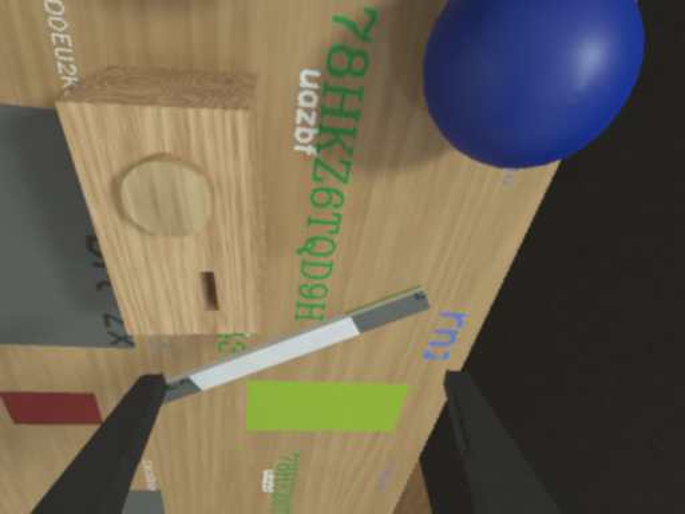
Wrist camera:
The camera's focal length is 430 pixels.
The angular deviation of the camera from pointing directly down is 37°.
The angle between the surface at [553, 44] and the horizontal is 24°.
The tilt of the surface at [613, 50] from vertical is 67°.
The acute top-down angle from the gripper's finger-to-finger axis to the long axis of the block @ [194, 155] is 86°.
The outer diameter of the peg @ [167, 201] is 1 in.
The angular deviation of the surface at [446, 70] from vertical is 22°.
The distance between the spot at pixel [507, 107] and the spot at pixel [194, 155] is 4 in.
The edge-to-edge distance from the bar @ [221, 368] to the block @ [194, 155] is 2 in.
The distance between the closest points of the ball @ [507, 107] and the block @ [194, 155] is 2 in.
